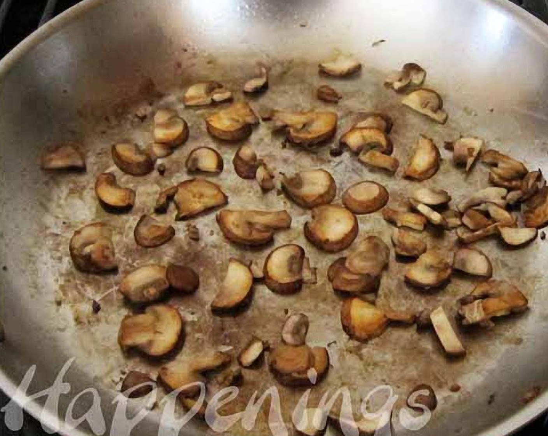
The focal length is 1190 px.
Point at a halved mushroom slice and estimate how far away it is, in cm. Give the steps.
Pixel: (252, 225)
Opposite edges: (218, 226), (290, 224)
Span in pixels = √((290 − 218)² + (226 − 224)²) = 72 px
Actual span ≈ 3.7 cm
Depth = focal length × actual span / span in pixels = 1190 × 3.7 / 72 = 61.2 cm
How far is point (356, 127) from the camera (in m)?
0.66
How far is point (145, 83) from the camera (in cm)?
69.0
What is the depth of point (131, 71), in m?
0.69
